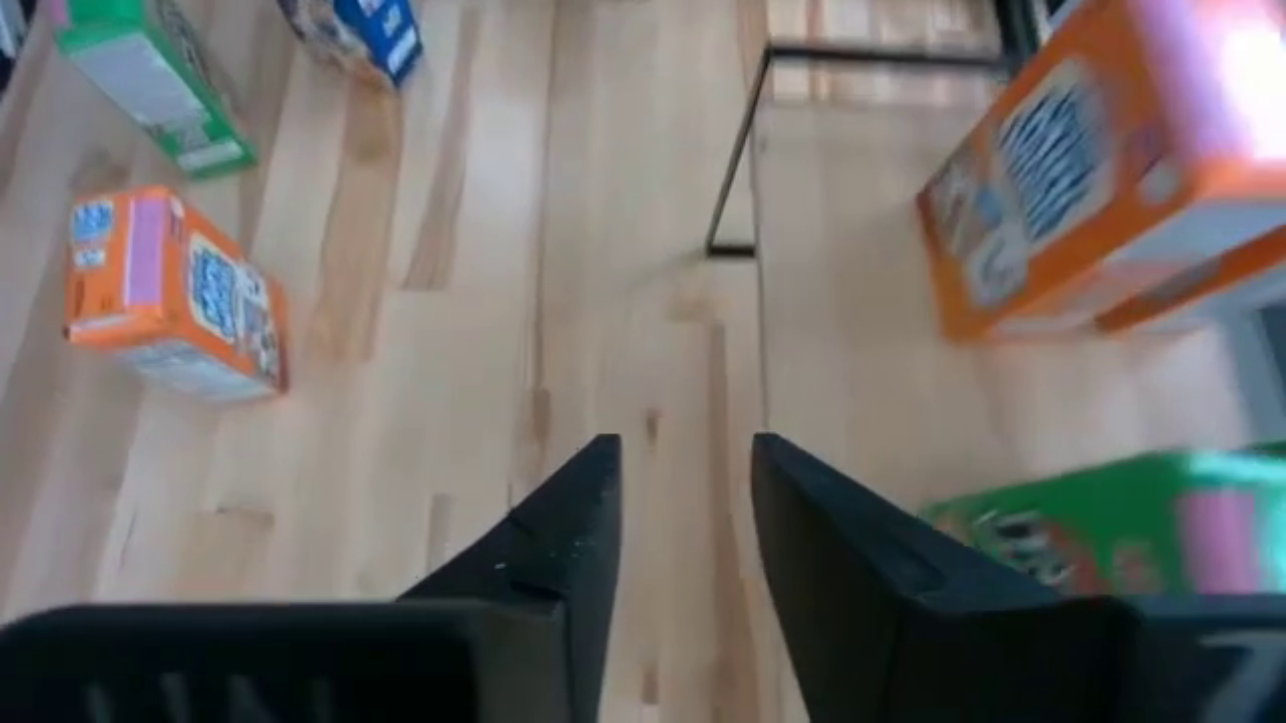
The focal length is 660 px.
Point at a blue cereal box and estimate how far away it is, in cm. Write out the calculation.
Position in the image: (358, 33)
Edges: (306, 44), (420, 44)
Size in the image = 420 - 306 = 114 px
Actual size ≈ 7.7 cm
Depth = focal length * actual size / size in the image = 660 * 7.7 / 114 = 44.6 cm
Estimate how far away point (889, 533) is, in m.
0.07
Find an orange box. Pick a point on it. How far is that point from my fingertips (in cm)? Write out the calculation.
Where the fingertips would meet: at (703, 470), depth ≈ 10.9 cm
Orange box: at (175, 308), depth ≈ 29.3 cm
Forward = object depth - fingertip depth = 29.3 - 10.9 = 18.4 cm
Right of the fingertips ≈ -22.1 cm
Down from the fingertips ≈ -4.1 cm
Straight-line distance = sqrt(forward^2 + right^2 + down^2) = sqrt(18.4^2 + (-22.1)^2 + (-4.1)^2) = 29.0 cm
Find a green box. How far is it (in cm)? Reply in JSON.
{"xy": [127, 39], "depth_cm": 33.0}
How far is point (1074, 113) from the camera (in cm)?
19.2
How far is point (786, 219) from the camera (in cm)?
28.2
